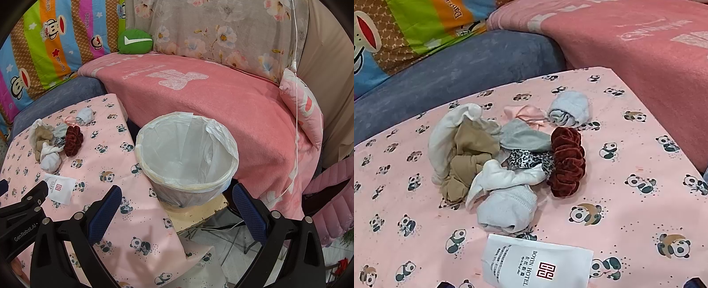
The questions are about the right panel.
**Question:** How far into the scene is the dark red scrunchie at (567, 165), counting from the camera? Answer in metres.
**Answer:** about 0.285 m

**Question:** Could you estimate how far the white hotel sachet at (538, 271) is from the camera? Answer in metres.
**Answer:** about 0.233 m

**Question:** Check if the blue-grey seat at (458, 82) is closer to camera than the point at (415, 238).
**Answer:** no

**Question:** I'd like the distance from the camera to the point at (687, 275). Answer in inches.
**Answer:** about 7.9 in

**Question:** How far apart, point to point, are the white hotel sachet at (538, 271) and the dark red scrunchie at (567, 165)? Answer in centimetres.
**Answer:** about 11.2 cm

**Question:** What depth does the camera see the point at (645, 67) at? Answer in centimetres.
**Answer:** about 54.2 cm

